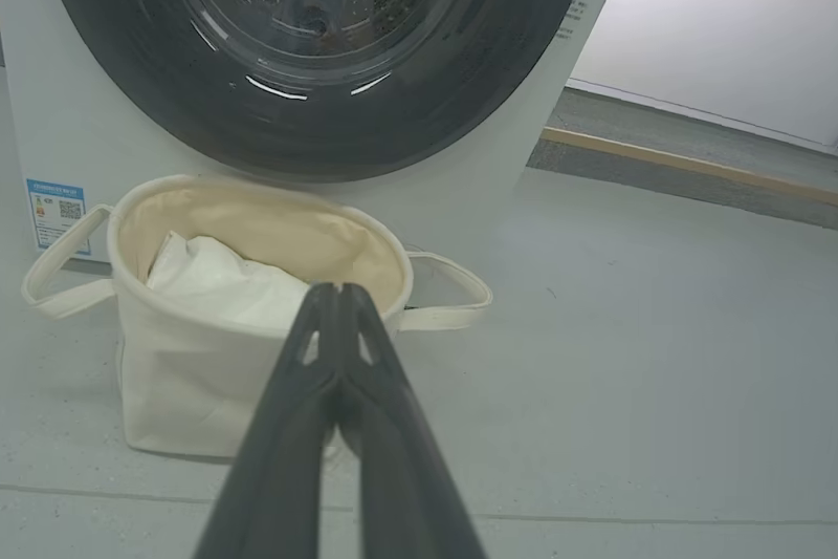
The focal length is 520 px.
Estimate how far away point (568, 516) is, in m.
0.579
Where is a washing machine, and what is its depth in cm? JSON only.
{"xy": [299, 31], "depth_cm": 59.0}
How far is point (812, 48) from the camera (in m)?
1.584
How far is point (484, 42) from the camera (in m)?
0.495
